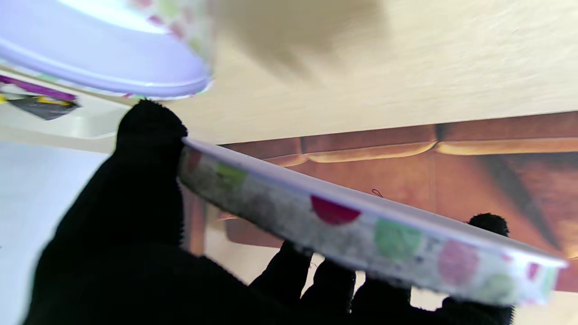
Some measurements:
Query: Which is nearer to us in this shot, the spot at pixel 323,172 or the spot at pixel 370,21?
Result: The spot at pixel 370,21.
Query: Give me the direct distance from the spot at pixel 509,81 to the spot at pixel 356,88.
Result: Approximately 19.1 cm.
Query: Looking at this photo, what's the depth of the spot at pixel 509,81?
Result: Approximately 31.0 cm.
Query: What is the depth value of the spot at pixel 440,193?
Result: Approximately 57.2 cm.
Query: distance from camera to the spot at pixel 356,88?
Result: Approximately 35.2 cm.
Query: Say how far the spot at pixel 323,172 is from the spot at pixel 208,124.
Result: Approximately 35.9 cm.
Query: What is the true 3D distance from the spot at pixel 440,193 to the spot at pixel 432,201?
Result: Approximately 2.5 cm.
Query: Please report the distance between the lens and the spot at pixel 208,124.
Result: Approximately 54.5 cm.
